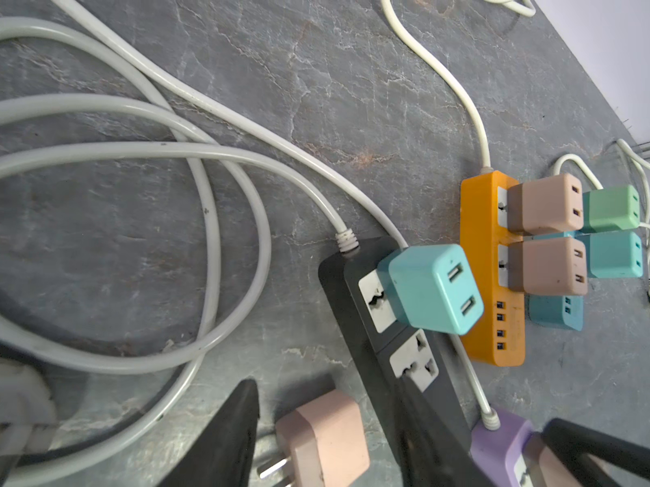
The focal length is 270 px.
Seen from the camera, the pink plug at (322,438) lies at a depth of 15.0 centimetres.
In camera coordinates, the spot at pixel (562,48) has a depth of 43.5 centimetres.
The spot at pixel (343,388) sits 18.9 centimetres from the camera.
The estimated depth of the spot at pixel (329,173) from the camera is 19.0 centimetres.
